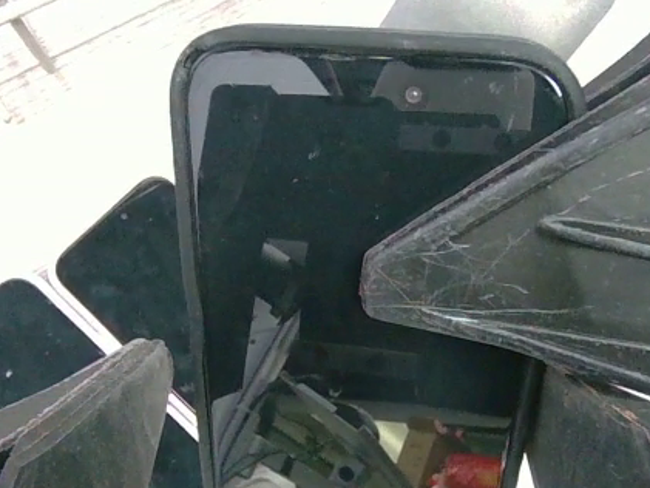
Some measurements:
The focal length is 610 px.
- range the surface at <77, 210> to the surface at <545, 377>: 24cm
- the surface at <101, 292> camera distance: 28cm
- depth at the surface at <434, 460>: 13cm
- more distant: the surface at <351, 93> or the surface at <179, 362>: the surface at <179, 362>
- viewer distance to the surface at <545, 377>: 12cm
